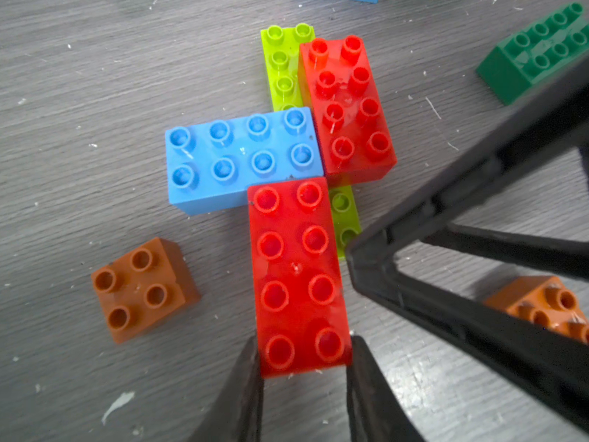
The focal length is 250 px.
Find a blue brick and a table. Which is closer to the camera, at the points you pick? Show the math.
Blue brick: at (240, 153), depth ≈ 10.1 cm
Table: at (37, 96), depth ≈ 14.5 cm
Compare the depths: 10.1 < 14.5
Answer: blue brick
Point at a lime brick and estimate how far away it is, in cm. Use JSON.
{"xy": [280, 65], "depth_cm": 13.2}
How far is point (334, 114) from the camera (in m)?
0.107
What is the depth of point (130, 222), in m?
0.131
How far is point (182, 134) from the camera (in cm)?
10.1
